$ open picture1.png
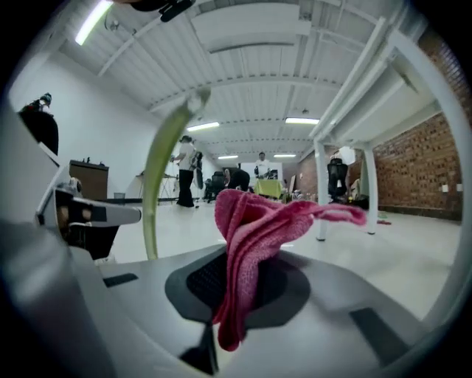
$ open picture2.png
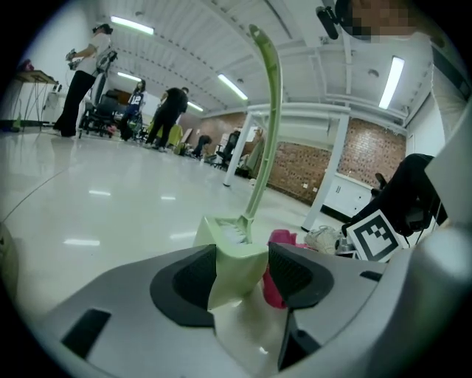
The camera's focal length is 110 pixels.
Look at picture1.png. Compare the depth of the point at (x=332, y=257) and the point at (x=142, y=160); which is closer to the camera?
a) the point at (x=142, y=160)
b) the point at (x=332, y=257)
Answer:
b)
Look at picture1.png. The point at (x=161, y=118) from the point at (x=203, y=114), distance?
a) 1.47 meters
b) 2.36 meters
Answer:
a)
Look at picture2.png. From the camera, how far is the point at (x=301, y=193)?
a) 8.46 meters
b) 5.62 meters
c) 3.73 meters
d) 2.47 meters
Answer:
d)
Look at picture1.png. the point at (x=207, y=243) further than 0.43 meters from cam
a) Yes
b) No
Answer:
a)
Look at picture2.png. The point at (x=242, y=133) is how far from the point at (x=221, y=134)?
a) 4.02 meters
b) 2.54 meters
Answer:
a)
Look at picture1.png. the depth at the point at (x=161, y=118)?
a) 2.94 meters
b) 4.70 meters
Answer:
a)
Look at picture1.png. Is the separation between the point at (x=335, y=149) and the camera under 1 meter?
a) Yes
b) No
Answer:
b)
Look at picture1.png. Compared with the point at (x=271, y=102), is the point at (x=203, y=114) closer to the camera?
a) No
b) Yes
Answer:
a)
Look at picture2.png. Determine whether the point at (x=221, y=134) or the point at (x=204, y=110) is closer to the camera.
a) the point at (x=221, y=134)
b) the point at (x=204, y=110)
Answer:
a)
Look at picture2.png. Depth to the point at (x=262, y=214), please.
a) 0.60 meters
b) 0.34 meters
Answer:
a)
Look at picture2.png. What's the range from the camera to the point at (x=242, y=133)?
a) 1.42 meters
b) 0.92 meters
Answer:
b)
